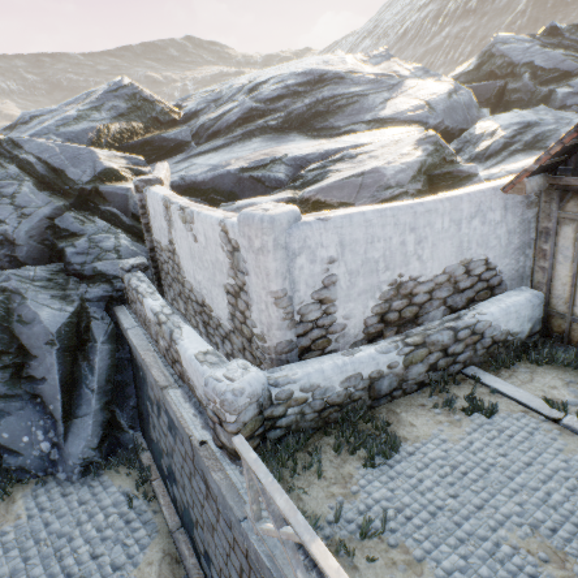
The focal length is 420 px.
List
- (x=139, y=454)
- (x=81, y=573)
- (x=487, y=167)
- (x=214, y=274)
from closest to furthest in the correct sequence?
(x=214, y=274)
(x=81, y=573)
(x=139, y=454)
(x=487, y=167)

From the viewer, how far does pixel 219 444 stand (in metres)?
6.08

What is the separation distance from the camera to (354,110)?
18.4 m

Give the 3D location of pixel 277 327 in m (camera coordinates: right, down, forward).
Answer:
(-0.16, 0.52, 6.05)

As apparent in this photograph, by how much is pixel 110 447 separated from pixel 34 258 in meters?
5.42

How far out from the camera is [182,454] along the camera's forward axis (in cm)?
796

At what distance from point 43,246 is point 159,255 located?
367cm

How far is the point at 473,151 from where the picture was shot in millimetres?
16263

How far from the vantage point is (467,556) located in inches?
182

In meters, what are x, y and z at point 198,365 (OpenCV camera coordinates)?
(-1.39, 1.13, 6.52)

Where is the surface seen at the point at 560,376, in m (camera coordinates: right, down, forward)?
(4.38, 1.37, 6.98)

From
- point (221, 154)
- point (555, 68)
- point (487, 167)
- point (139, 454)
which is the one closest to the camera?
point (139, 454)

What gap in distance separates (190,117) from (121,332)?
14089mm

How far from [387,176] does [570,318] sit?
4779 mm

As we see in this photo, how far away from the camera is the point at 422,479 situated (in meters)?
5.49

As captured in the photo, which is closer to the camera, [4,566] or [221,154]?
[4,566]

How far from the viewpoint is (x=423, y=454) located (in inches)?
230

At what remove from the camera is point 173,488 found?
8.80 m

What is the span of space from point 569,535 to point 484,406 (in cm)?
200

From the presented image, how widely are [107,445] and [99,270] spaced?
14.7 feet

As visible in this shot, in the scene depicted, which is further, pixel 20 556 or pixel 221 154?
pixel 221 154

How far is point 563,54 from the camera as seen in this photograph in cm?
2005

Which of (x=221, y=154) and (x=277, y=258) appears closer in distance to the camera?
(x=277, y=258)
